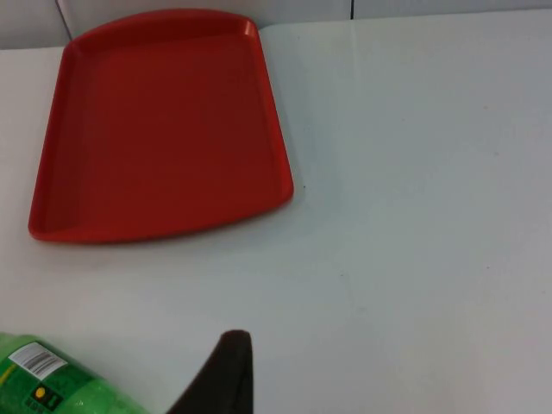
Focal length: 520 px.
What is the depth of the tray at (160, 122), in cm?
57.1
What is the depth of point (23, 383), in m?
0.353
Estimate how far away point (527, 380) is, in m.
0.388
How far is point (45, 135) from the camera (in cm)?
58.5
